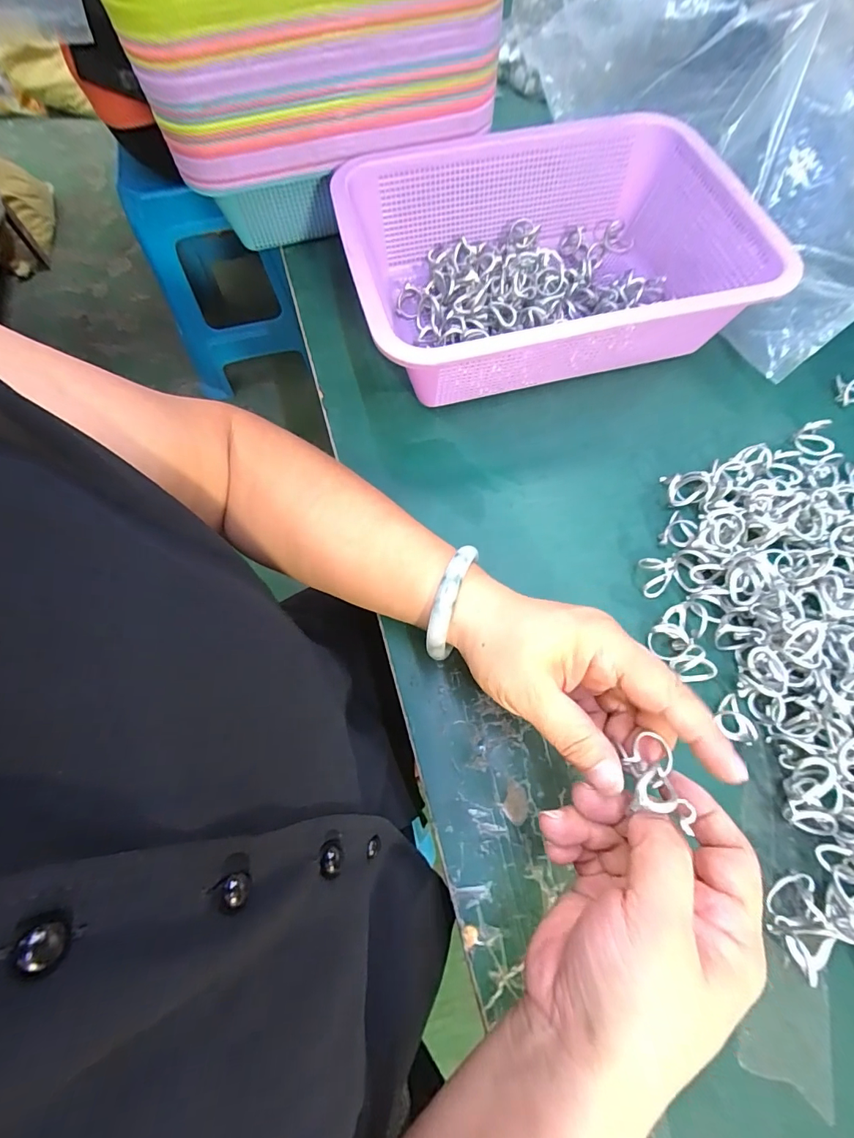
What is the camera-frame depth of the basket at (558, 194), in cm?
36.4
